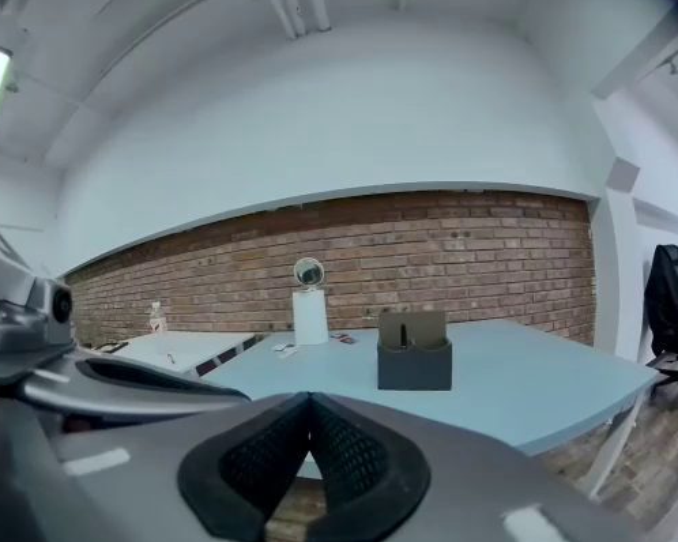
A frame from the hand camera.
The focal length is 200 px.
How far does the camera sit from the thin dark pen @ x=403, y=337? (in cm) 40.6 centimeters
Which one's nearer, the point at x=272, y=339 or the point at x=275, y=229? the point at x=272, y=339
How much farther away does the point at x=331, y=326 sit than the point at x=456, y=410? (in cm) 69.1 centimeters
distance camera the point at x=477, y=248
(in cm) 95.5 centimeters
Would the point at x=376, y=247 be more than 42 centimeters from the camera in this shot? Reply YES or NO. YES
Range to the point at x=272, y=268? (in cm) 102.8 centimeters
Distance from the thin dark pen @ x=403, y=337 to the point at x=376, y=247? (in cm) 64.1 centimeters
